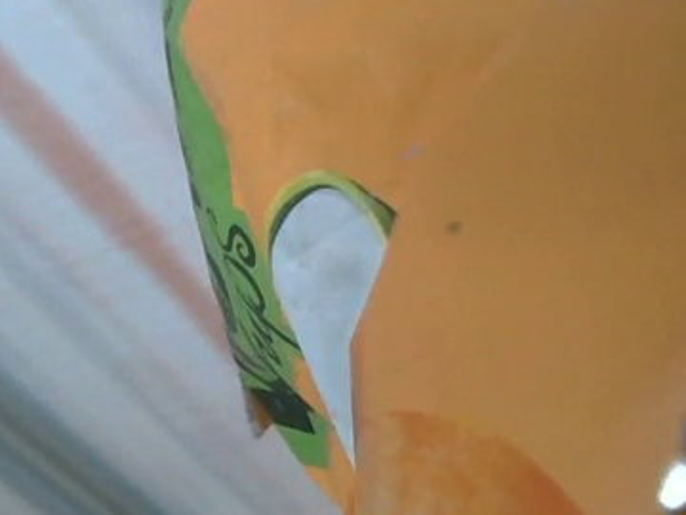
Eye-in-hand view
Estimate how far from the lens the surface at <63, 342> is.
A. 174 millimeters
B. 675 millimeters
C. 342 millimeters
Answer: B. 675 millimeters
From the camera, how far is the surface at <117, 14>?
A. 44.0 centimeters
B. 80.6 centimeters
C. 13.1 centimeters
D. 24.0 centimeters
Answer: A. 44.0 centimeters
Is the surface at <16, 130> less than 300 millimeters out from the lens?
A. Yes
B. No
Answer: B. No
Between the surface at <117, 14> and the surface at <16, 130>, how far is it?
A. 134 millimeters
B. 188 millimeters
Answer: A. 134 millimeters
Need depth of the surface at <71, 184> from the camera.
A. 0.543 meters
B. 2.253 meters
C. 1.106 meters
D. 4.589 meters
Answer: A. 0.543 meters
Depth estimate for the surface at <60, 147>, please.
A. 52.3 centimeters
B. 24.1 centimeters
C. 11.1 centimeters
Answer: A. 52.3 centimeters
